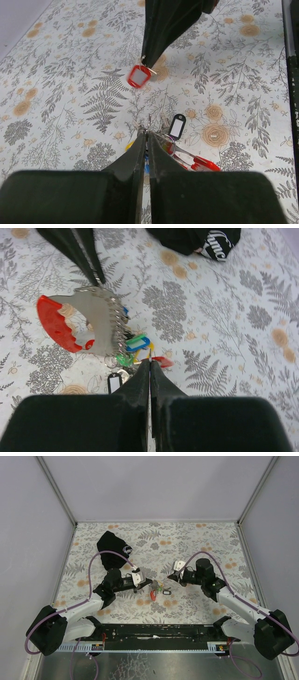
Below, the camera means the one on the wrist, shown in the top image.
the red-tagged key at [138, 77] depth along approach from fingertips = 2.5in.
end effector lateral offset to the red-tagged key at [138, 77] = Left: 0.3in.
